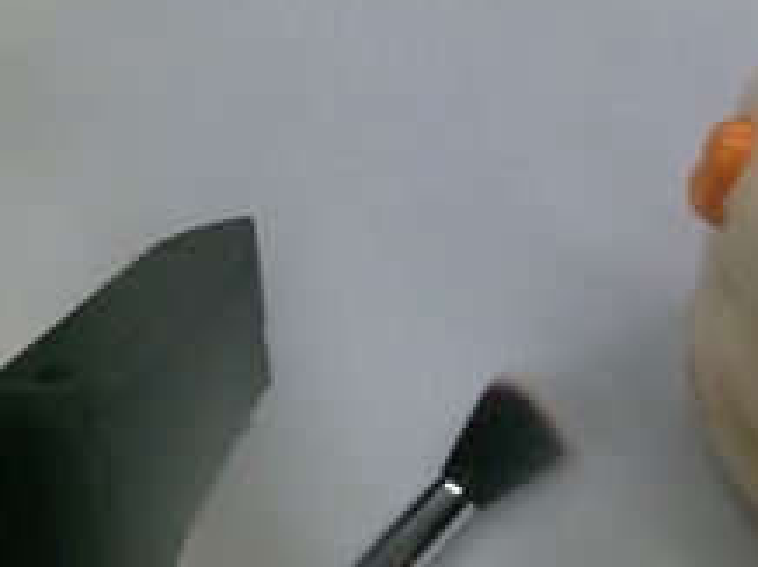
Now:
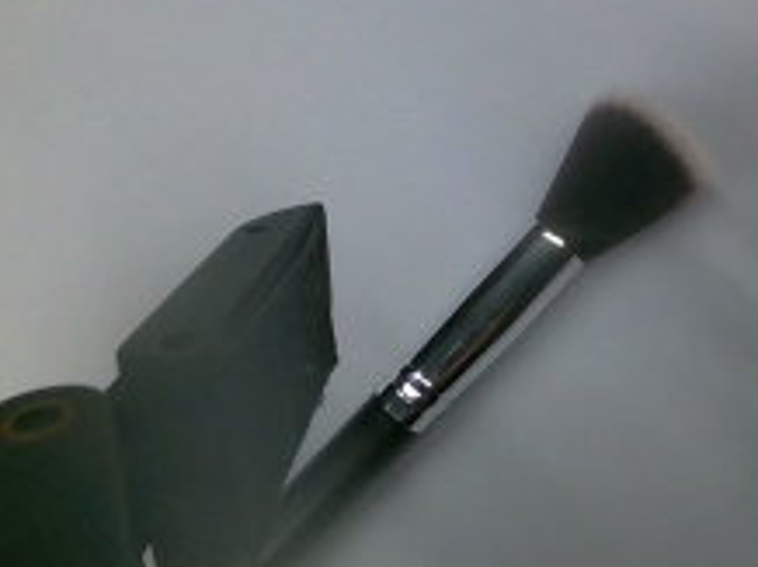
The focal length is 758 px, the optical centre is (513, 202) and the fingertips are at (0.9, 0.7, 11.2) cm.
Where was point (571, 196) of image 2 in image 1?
[469, 452]
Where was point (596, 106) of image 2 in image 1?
[492, 382]
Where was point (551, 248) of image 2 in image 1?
[451, 496]
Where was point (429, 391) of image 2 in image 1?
out of view
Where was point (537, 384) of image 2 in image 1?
out of view
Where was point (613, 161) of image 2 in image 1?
[503, 423]
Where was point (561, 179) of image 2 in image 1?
[462, 441]
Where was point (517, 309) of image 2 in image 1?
[422, 545]
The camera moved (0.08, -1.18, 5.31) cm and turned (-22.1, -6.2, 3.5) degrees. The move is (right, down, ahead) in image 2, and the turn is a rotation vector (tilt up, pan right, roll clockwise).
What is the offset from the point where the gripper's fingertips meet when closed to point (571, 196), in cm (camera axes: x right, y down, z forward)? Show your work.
Same point in image 1: (469, 452)
Lens distortion: small
Corrected for the turn = (469, 452) rotated by (22.1, 6.2, -3.5) degrees = (558, 151)
Parallax in y = 151 − 196 = -45 px
Pixels from centre = 151 − 202 = -51 px
Depth = (focal length × move down − pixels from centre × move ahead) ÷ parallax = (758 × (-1.18) − (-51) × 5.31) ÷ (-45) = (-894.44 − (-270.81)) ÷ (-45) = -623.63 ÷ (-45) = 13.9 cm
Right of the camera = (x − centre x) × depth ÷ focal length = (571 − 513) × 13.9 ÷ 758 = 1.1 cm
Down from the camera = (y − centre y) × depth ÷ focal length = (196 − 202) × 13.9 ÷ 758 = -0.1 cm
Offset = (right, down, depth) − fingertips = (1.1, -0.1, 13.9) − (0.9, 0.7, 11.2) = (0.2, -0.8, 2.7) cm
If I closed now, would that point be between the fingertips? no
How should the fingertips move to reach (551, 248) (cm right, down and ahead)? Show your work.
Same point in image 1: (451, 496)
Lens distortion: small
Corrected for the turn = (451, 496) rotated by (22.1, 6.2, -3.5) degrees = (544, 190)
Parallax in y = 190 − 248 = -58 px
Pixels from centre = 190 − 202 = -12 px
Depth = (focal length × move down − pixels from centre × move ahead) ÷ parallax = (758 × (-1.18) − (-12) × 5.31) ÷ (-58) = (-894.44 − (-63.72)) ÷ (-58) = -830.72 ÷ (-58) = 14.3 cm
Right of the camera = (x − centre x) × depth ÷ focal length = (551 − 513) × 14.3 ÷ 758 = 0.7 cm
Down from the camera = (y − centre y) × depth ÷ focal length = (248 − 202) × 14.3 ÷ 758 = 0.9 cm
Offset = (right, down, depth) − fingertips = (0.7, 0.9, 14.3) − (0.9, 0.7, 11.2) = (-0.2, 0.2, 3.1) cm
If I closed now, would that point be between the fingertips? no
